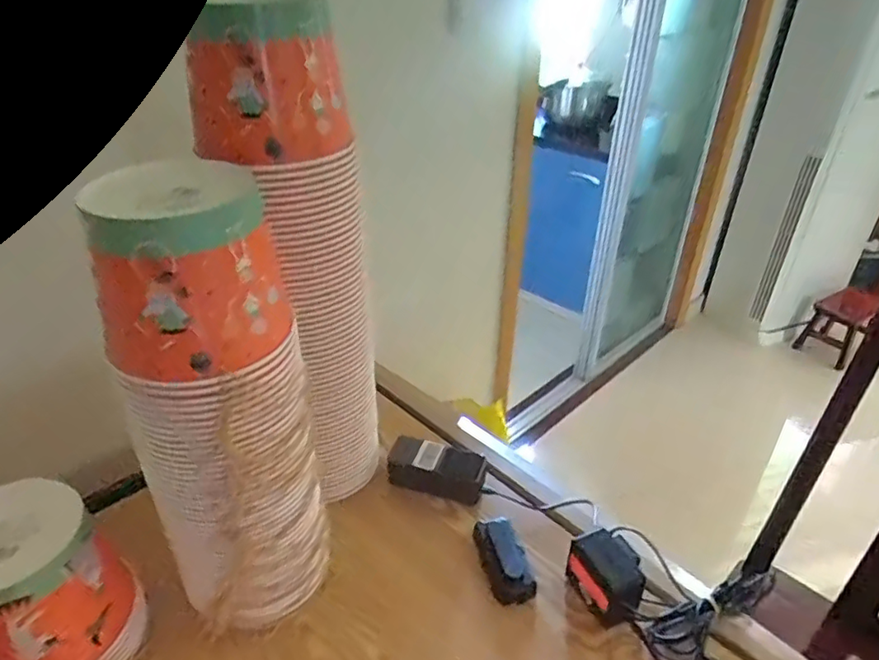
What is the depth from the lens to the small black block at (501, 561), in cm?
71.5
